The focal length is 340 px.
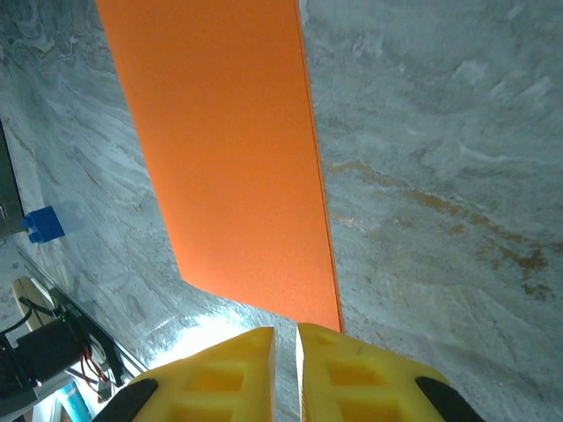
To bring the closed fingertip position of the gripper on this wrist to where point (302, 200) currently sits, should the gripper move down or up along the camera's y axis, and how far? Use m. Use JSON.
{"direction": "up", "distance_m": 0.039}

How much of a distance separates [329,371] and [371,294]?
0.128 ft

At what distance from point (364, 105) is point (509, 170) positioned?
1.34 inches

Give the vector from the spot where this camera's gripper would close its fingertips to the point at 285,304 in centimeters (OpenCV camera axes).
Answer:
(0.0, 0.0, 3.9)

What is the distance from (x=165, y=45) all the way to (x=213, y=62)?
2.7 centimetres

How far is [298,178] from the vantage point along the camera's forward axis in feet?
0.34

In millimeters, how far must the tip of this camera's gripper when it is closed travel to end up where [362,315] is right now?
28

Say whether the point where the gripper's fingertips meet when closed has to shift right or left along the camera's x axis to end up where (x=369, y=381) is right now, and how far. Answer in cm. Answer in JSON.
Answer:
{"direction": "right", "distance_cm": 1.8}

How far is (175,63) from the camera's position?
124 millimetres

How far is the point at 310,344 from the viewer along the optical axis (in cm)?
7.8

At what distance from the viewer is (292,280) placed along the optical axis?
0.406 ft

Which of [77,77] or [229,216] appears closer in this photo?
[229,216]

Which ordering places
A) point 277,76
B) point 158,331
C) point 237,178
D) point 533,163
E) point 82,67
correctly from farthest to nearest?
point 158,331 > point 82,67 > point 237,178 > point 277,76 > point 533,163

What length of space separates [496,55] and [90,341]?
0.48 metres

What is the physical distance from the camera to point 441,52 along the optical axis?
0.221ft

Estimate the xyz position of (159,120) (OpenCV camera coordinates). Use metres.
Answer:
(-0.052, -0.039, 0.145)

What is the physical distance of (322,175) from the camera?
9.8 centimetres

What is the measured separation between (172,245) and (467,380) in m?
0.14

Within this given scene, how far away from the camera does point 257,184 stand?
0.386 feet

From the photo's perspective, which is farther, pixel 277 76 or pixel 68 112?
pixel 68 112

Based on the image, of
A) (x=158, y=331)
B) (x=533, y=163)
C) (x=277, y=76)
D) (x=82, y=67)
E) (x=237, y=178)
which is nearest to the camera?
(x=533, y=163)

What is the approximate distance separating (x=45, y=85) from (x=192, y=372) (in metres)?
0.24

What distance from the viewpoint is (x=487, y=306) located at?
0.08 metres

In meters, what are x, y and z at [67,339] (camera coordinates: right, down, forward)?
(-0.262, 0.156, 0.413)

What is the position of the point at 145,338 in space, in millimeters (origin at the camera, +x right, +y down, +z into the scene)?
(-112, 103, 278)

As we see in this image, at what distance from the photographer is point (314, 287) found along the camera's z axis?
4.61 inches
